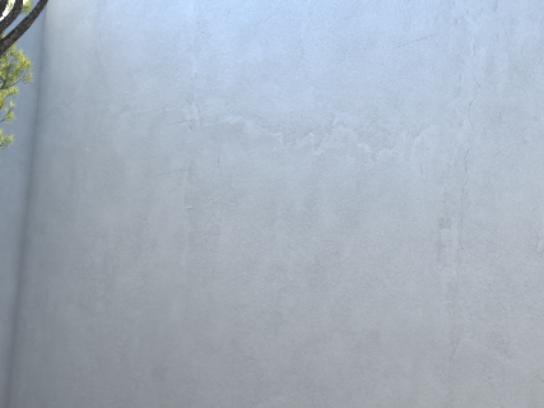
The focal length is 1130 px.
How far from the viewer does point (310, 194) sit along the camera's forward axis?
5.53 m

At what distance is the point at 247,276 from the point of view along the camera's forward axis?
5632 millimetres

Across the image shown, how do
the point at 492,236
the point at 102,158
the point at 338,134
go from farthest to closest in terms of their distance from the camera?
1. the point at 102,158
2. the point at 338,134
3. the point at 492,236

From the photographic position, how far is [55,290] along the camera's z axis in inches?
243

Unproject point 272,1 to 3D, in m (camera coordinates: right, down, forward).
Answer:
(0.00, -1.02, 5.76)

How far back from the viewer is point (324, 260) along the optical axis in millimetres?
5453

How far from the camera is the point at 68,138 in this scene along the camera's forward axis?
20.6ft

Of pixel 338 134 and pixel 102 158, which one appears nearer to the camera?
pixel 338 134

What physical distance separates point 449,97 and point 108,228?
196 centimetres

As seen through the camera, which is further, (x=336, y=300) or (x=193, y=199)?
(x=193, y=199)

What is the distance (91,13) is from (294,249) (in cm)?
188

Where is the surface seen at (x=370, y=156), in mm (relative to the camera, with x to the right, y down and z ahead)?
(458, -224, 5410)

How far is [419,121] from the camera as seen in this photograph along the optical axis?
5315mm

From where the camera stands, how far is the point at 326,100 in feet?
18.2

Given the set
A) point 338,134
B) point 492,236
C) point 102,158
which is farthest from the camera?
point 102,158

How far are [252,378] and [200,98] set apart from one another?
1472mm

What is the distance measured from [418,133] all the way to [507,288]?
827mm

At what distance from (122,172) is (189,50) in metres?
0.74

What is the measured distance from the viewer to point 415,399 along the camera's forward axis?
16.9 ft

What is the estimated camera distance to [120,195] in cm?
605

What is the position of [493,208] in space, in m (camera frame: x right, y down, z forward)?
(0.97, 0.02, 5.10)

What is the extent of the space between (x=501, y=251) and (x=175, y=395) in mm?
1814

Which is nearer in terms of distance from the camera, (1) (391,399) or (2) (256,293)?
(1) (391,399)
